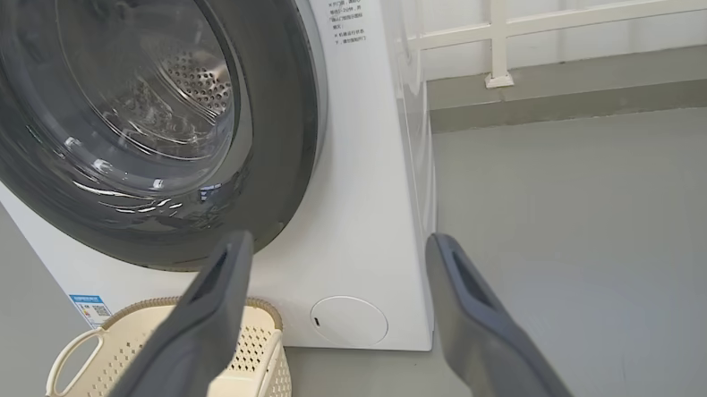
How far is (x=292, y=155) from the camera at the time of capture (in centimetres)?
41.1

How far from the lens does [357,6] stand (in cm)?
37.1

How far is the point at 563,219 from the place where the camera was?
0.82 m

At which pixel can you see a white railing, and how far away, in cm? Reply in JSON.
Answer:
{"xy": [651, 7], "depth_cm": 105.8}

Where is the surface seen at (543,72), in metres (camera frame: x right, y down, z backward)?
(0.526, -0.348, -1.232)

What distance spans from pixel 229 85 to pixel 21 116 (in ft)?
0.91

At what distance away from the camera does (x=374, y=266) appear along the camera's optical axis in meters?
0.53

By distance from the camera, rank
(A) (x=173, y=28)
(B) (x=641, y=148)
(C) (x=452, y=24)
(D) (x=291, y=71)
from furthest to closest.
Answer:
(C) (x=452, y=24), (B) (x=641, y=148), (A) (x=173, y=28), (D) (x=291, y=71)

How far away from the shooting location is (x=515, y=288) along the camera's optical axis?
2.276 ft

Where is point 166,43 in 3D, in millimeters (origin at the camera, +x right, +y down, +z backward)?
(-195, -162, -440)

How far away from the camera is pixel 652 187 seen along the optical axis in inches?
33.22

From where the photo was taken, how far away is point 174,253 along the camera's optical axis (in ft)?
1.70

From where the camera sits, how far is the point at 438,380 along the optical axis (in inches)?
22.99

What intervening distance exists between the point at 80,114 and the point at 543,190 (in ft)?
2.69

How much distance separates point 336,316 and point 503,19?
884 millimetres

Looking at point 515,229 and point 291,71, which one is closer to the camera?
point 291,71

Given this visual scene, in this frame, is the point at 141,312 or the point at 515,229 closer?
the point at 141,312

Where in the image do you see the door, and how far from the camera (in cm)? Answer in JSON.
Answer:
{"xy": [281, 76], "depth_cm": 37.2}

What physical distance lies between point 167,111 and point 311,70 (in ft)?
0.71
